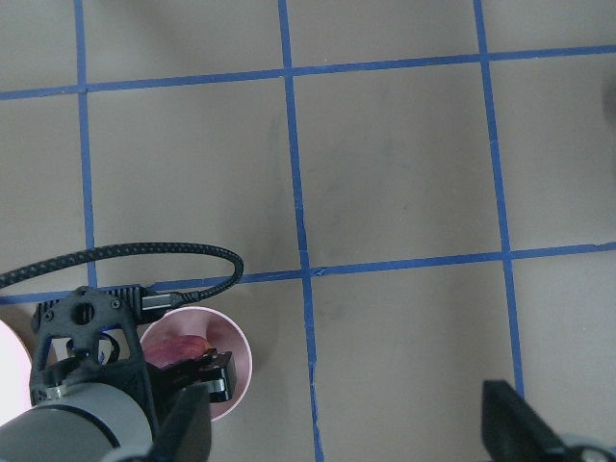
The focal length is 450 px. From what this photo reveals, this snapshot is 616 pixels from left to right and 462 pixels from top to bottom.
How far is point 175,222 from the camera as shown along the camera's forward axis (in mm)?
514

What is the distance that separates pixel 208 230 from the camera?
1.690 feet

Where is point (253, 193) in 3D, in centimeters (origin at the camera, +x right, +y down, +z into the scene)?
(-6.4, -4.5, 51.9)

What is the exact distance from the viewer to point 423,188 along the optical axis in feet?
1.72

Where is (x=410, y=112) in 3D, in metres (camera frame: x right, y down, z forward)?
(0.120, -0.143, 0.528)

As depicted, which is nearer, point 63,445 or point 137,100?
point 63,445

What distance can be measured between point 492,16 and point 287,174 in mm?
313

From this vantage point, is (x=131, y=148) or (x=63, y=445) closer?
(x=63, y=445)

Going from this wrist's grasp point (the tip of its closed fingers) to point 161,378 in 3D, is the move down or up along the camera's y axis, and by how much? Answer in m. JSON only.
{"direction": "down", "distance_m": 0.045}

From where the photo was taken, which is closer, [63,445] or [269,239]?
[63,445]

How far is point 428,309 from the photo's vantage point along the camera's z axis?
51.6 centimetres

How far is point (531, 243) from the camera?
0.52m

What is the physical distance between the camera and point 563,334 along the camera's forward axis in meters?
0.52

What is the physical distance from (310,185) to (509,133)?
245 mm

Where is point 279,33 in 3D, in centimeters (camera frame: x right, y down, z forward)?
(-3.5, -23.7, 53.0)

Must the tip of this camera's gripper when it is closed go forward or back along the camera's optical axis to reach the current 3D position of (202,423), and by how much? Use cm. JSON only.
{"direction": "back", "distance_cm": 2.5}

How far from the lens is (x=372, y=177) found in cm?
52.3

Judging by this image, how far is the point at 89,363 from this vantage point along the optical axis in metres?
0.28

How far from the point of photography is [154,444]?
11.3 centimetres

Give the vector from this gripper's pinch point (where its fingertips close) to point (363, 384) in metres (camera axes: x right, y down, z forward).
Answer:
(0.049, 0.115, 0.349)

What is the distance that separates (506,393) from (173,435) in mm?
96

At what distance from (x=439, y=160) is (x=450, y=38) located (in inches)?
5.83

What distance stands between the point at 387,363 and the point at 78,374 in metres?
0.34

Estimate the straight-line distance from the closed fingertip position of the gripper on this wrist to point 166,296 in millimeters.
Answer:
227

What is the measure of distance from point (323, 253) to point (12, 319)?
360 mm
